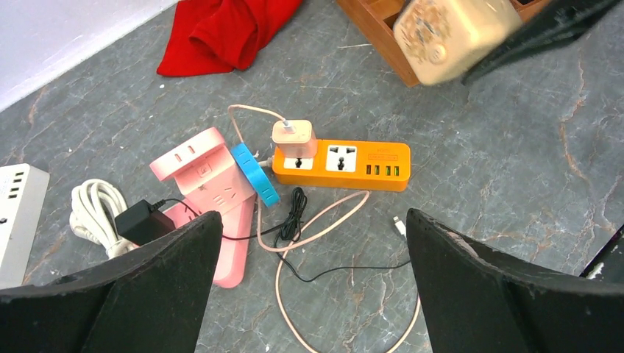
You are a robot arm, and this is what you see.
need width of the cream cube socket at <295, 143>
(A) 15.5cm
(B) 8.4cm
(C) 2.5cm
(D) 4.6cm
D
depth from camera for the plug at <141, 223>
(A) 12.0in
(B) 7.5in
A
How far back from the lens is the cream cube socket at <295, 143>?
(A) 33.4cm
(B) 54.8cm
A
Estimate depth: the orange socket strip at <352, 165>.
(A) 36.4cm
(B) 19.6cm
A
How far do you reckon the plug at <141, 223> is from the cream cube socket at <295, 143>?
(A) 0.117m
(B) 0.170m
B
